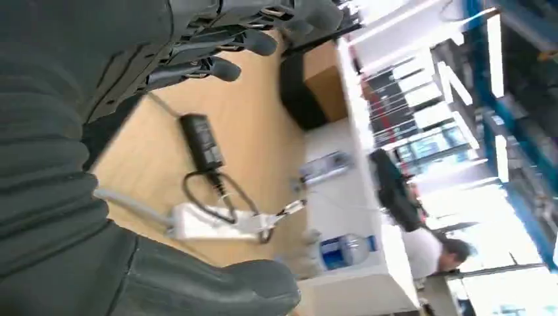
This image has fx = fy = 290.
Give the depth of pixel [322, 272] relative to the camera. A rough figure will do. Answer: 0.57 metres
From the camera, how far is pixel [245, 255]? A rough figure will do. Answer: 0.55 metres
what is distance between pixel [379, 301] and pixel [188, 247]
A rough figure will do. Answer: 0.40 metres
How far do you reckon pixel [364, 264] is from pixel [245, 255]? A rough figure will do. Answer: 0.23 metres
Does pixel [364, 264] appear closer to the camera than pixel [353, 170] in this picture? True or false? Answer: True
Tell me the distance from the camera to pixel [188, 247]. A rough figure will do. Answer: 0.42 metres
